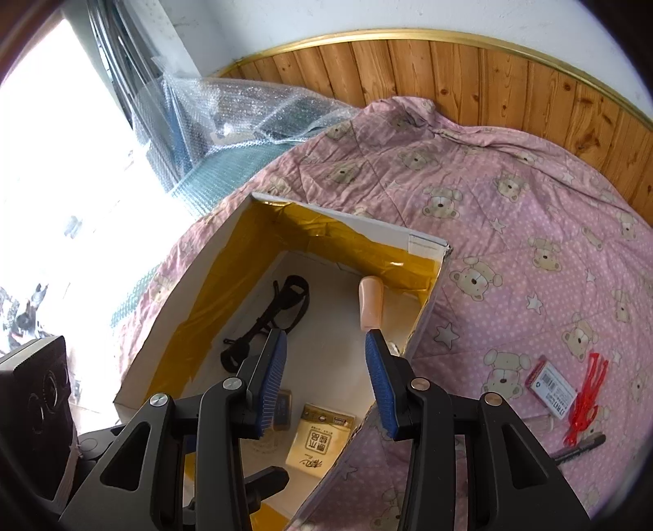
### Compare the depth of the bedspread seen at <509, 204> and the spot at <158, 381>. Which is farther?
the bedspread seen at <509, 204>

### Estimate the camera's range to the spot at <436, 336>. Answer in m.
approx. 0.252 m

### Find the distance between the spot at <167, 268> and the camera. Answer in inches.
approx. 17.0 in

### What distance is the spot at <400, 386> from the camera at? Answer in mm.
approx. 77 mm

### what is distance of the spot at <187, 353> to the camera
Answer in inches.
approx. 10.4 in

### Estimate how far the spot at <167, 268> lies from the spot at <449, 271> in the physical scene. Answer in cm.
approx. 48.9 cm

